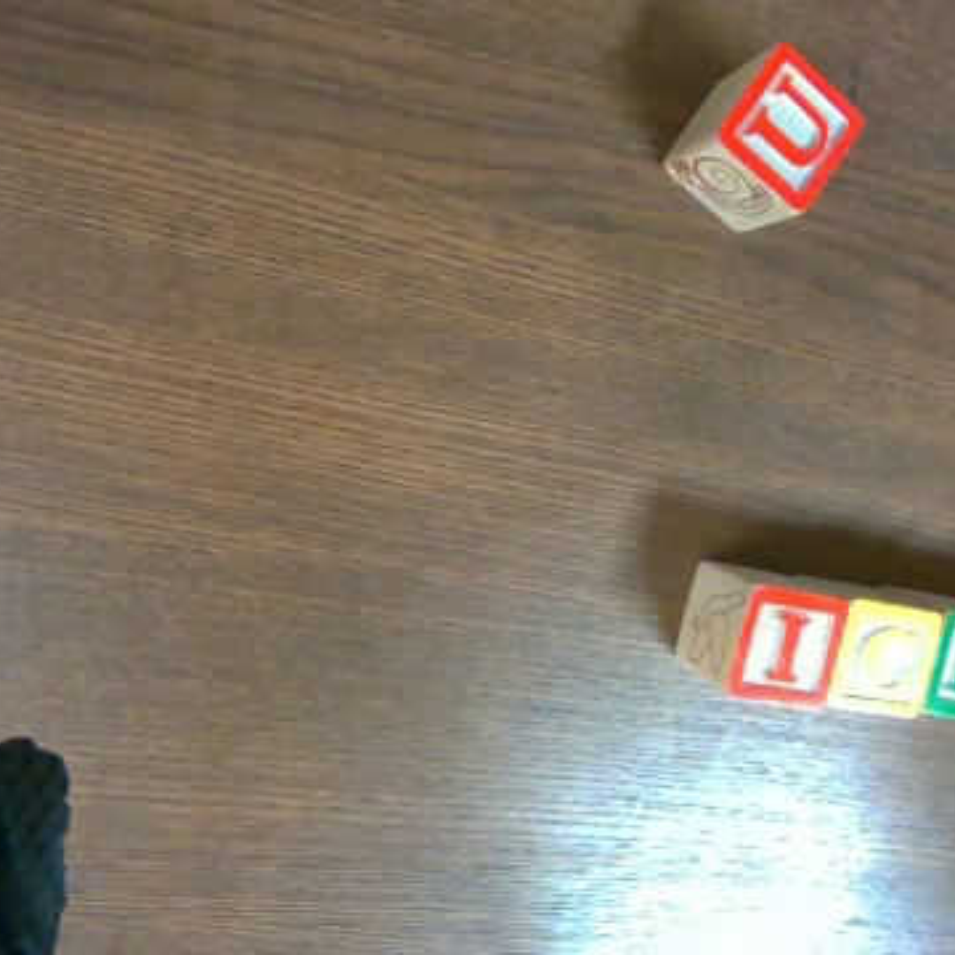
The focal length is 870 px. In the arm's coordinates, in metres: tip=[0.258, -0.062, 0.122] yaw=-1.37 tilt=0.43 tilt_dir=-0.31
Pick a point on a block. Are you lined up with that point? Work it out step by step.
Block: at (767, 136)
Where the gripper would land: (374, 564)
Error right in the picture ≈ 0.091 m
Error up in the picture ≈ 0.108 m
Picture right, in the arm's axes = (cos(yaw), sin(yaw)) = (cos(-1.37), sin(-1.37)) = (0.199, -0.980)
Picture up, in the arm's axes = (-sin(yaw), cos(yaw)) = (0.980, 0.199)
Move = error right × picture right + error up × picture up = 0.091 × (0.199, -0.980) + 0.108 × (0.980, 0.199) = (0.124, -0.068) m
Goal = tip + move = (0.258, -0.062) + (0.124, -0.068) = (0.382, -0.130) m
Length of the move = √(0.124² + (-0.068)²) = 0.141 m
Lined up (within 0.02 m)? 0.141 ≥ 0.02, so no
